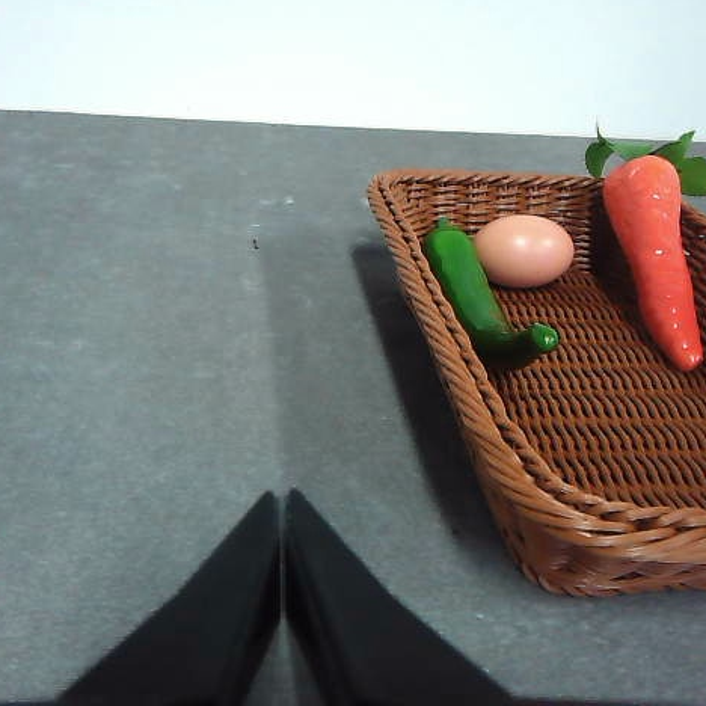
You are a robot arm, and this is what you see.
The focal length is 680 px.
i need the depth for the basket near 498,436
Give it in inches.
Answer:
9.0 in
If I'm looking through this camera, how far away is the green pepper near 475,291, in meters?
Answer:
0.364 m
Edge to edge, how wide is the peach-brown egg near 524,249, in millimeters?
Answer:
56 mm
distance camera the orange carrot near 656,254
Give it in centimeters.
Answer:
38.2 cm
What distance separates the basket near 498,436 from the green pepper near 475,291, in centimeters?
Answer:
14.9 cm
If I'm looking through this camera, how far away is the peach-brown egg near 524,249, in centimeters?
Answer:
40.2 cm
